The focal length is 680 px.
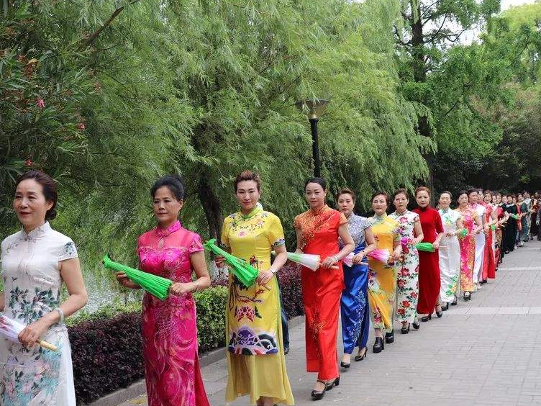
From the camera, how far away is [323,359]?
20.1 feet

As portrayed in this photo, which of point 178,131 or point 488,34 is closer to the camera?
point 178,131

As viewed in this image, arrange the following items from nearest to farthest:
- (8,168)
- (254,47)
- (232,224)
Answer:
(8,168), (232,224), (254,47)

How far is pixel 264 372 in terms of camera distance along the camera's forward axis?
519cm

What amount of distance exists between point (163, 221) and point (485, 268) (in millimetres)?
12291

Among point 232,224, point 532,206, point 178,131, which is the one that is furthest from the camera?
point 532,206

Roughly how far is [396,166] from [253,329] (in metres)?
11.1

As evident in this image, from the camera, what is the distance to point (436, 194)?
103ft

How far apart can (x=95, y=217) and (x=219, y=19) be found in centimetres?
406

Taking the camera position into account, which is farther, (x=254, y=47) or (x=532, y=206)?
(x=532, y=206)

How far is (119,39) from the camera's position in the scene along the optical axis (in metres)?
6.16

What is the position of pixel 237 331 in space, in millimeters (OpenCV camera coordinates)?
(-257, 987, 5257)

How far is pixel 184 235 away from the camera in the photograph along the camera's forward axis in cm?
449

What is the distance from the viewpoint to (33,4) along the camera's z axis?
5.10 meters

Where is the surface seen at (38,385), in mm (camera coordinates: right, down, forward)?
(-1152, 906, 3400)

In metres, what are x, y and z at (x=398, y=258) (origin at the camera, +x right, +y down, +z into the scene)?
(1.60, 0.70, 8.53)

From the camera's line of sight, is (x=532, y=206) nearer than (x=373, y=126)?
No

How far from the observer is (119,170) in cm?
661

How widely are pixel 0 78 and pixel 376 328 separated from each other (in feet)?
18.1

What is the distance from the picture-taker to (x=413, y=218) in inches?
367

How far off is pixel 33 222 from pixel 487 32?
2118 cm

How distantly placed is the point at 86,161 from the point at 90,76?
0.78m

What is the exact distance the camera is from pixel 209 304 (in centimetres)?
793
